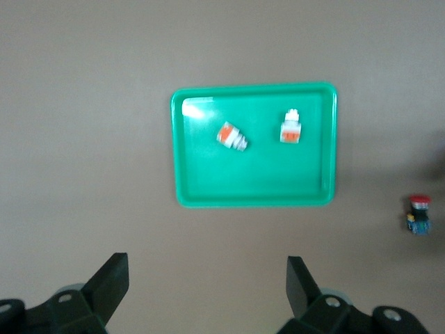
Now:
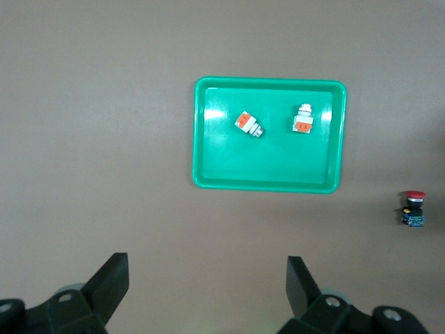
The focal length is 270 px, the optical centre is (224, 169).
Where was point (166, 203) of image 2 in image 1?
[153, 224]
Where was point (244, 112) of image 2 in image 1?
[226, 123]
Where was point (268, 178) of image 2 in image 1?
[257, 192]
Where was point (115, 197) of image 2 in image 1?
[99, 221]
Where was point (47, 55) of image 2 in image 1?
[12, 78]
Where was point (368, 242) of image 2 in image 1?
[371, 252]
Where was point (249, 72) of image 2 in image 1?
[228, 79]
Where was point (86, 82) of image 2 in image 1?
[56, 104]
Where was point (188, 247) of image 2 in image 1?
[180, 267]
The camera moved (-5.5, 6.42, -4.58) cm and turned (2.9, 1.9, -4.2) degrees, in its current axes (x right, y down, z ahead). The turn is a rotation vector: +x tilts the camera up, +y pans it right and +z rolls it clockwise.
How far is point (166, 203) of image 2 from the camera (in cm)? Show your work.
Match in image 1: (153, 224)
Lens distortion: small
Corrected for the turn = (153, 224) rotated by (-2.9, -1.9, 4.2) degrees = (138, 233)
Shift in y = 233 - 203 = 30 px
Pixels from centre = 233 - 169 = 64 px
Depth = (focal length * move down - pixels from centre * move ahead) / shift = (270 * 6.42 - 64 * (-4.58)) / 30 = (1733.4 - (-293.12)) / 30 = 2026.52 / 30 = 67.6 cm
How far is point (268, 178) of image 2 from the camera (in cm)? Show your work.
Match in image 1: (257, 192)
Lens distortion: small
Corrected for the turn = (257, 192) rotated by (-2.9, -1.9, 4.2) degrees = (246, 208)
Shift in y = 208 - 178 = 30 px
Pixels from centre = 208 - 169 = 39 px
Depth = (focal length * move down - pixels from centre * move ahead) / shift = (270 * 6.42 - 39 * (-4.58)) / 30 = (1733.4 - (-178.62)) / 30 = 1912.02 / 30 = 63.7 cm
